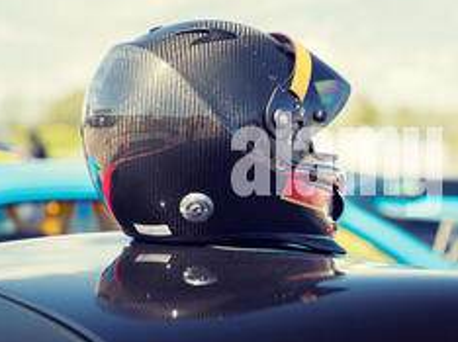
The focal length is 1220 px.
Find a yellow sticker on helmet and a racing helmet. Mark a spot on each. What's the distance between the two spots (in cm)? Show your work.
Yellow sticker on helmet: pixel (300, 71), depth: about 154.9 cm
Racing helmet: pixel (216, 137), depth: about 144.7 cm
Offset in the image plane: about 13.1 cm
Depth offset = 154.9 - 144.7 = 10.2 cm
Distance = sqrt(offset in the image plane^2 + depth offset^2) = sqrt(13.1^2 + 10.2^2) = 16.6 cm
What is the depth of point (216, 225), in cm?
143.6
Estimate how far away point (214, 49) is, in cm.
148.9
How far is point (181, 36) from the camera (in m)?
1.490
